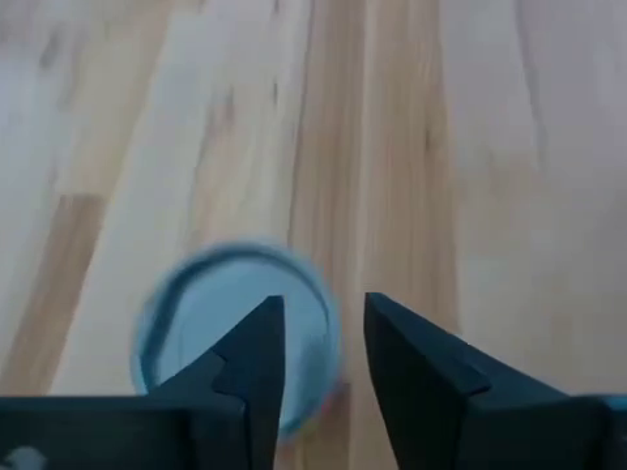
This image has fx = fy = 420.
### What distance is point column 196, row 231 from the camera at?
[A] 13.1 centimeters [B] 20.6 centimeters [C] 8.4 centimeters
[B]

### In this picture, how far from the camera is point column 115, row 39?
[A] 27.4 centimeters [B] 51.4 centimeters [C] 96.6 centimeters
[A]

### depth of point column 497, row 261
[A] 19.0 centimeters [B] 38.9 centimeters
[A]

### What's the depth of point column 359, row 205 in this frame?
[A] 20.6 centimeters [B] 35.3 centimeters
[A]

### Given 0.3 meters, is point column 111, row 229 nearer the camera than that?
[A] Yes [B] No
[A]

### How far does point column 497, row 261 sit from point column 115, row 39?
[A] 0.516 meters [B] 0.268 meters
[B]

